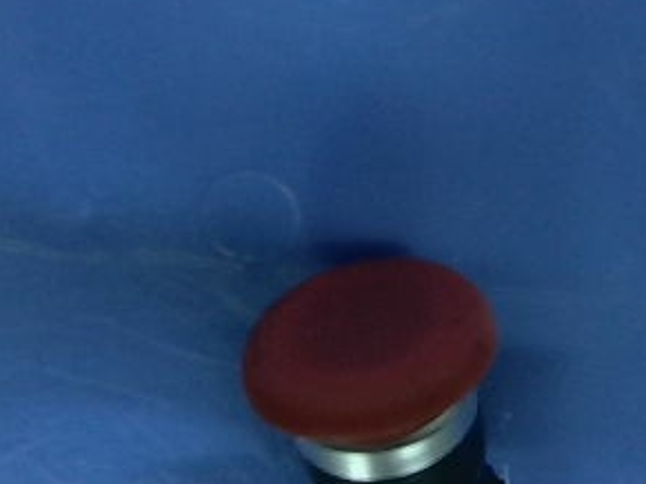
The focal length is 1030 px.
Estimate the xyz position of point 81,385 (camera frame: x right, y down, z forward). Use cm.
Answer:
(-4.3, 2.5, 18.9)

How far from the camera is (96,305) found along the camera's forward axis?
180mm

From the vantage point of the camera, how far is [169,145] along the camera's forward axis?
164 mm

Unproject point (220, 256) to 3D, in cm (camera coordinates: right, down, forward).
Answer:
(-1.7, 0.2, 17.4)

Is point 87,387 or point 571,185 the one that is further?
point 87,387

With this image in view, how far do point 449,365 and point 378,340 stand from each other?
0.01 meters

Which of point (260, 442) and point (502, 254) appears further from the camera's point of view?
point (260, 442)

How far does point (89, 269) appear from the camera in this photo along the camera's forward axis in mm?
177

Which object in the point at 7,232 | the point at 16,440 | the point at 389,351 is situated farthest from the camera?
the point at 16,440

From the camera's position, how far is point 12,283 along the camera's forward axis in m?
0.18

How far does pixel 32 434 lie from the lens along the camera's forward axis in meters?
0.20

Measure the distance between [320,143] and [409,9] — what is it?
26 millimetres

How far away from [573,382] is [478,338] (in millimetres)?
39

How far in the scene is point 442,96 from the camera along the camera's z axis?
15.6 centimetres

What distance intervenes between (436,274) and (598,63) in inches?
1.63

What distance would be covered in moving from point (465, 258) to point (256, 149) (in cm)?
3.9

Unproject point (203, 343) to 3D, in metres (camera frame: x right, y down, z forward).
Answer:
(-0.021, 0.017, 0.183)

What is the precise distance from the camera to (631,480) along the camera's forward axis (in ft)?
0.62

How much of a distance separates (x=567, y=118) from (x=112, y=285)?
0.08 meters

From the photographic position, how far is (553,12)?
0.15 metres

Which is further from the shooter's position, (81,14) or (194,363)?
(194,363)

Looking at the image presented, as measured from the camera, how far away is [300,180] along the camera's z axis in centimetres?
16.6

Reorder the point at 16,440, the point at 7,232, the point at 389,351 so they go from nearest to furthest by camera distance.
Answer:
1. the point at 389,351
2. the point at 7,232
3. the point at 16,440
